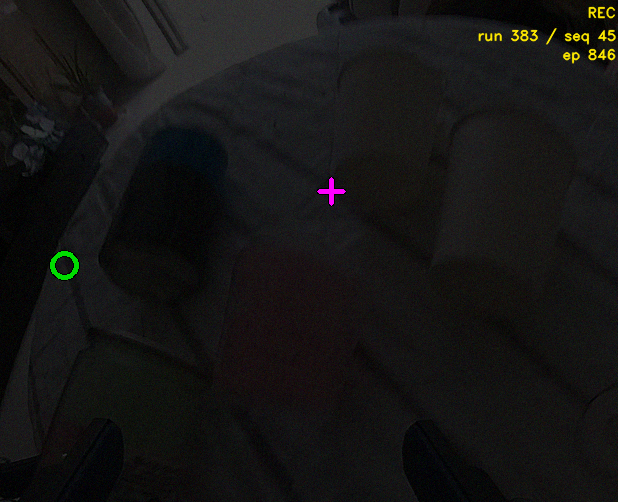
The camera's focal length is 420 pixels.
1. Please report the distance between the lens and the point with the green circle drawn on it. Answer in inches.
About 12.5 inches.
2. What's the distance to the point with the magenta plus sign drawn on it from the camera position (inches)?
About 10.9 inches.
